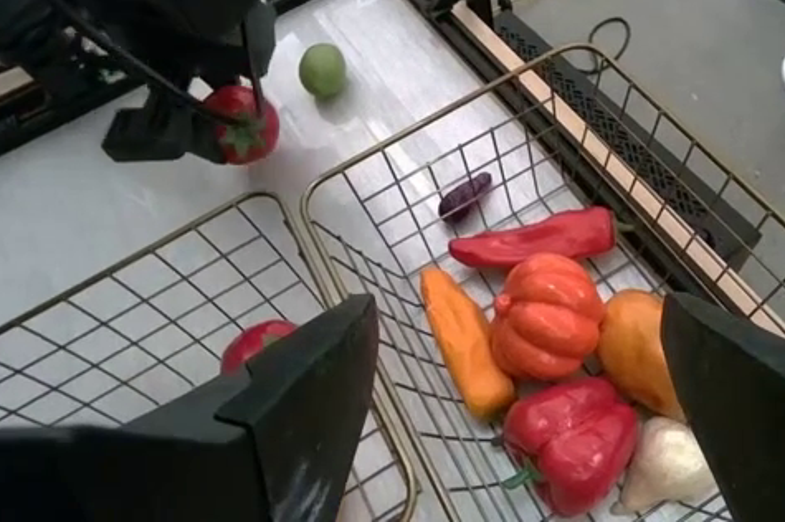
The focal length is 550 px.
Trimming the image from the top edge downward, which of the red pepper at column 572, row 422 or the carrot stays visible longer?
The red pepper
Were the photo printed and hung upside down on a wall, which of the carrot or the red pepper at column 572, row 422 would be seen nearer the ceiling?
The red pepper
